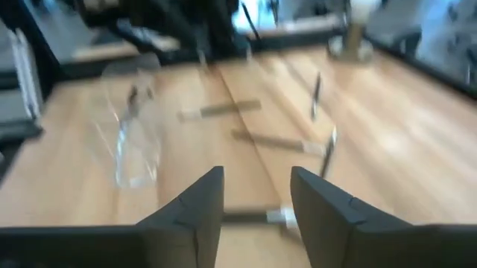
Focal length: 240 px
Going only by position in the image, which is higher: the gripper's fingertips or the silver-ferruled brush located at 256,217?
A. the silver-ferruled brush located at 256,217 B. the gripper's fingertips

B.

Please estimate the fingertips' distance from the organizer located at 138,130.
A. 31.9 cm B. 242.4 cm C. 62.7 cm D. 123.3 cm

A.

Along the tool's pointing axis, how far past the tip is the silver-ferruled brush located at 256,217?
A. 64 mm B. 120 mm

B.

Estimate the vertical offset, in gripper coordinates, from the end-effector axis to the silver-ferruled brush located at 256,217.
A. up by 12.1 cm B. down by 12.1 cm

B.

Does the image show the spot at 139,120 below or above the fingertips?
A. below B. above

B.

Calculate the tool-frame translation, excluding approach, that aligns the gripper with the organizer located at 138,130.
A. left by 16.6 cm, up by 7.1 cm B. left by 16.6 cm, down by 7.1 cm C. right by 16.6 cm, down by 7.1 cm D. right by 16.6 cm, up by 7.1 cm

B.

